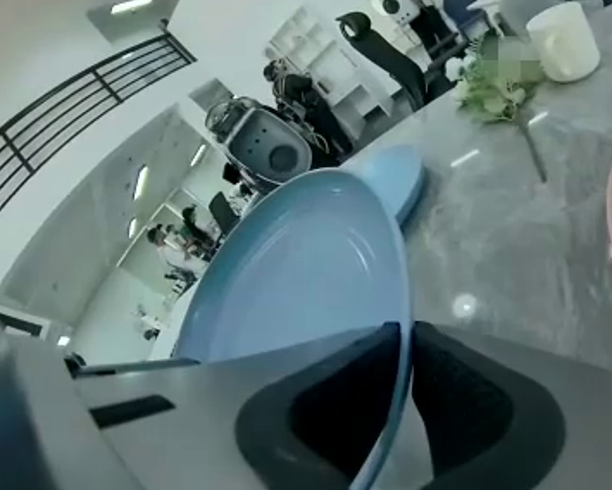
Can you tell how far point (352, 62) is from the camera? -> About 3002 mm.
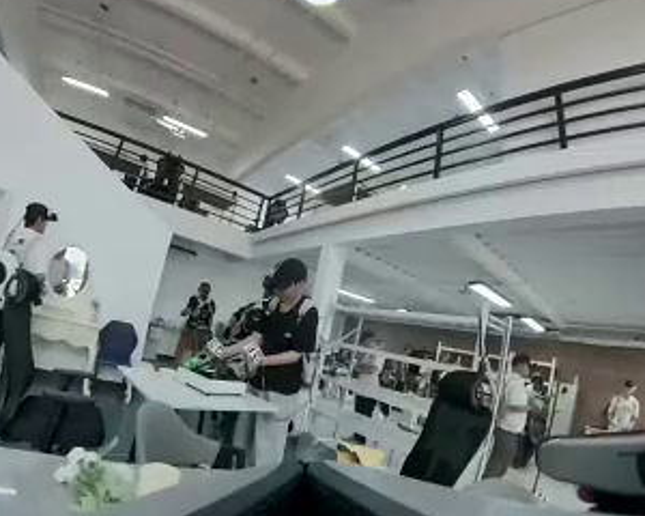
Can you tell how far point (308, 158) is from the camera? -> About 7617 mm.
